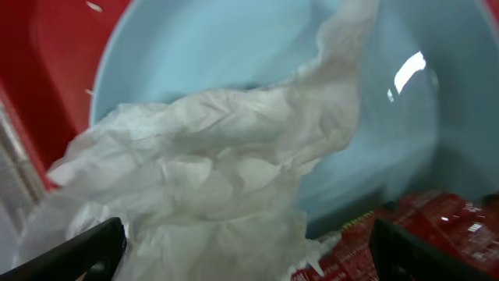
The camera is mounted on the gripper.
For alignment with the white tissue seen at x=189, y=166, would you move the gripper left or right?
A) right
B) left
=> B
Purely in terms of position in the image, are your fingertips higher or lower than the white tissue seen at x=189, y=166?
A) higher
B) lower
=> B
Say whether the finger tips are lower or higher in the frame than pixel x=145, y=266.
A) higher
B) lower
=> A
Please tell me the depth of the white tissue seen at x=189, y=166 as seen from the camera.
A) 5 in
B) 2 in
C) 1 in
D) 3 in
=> A
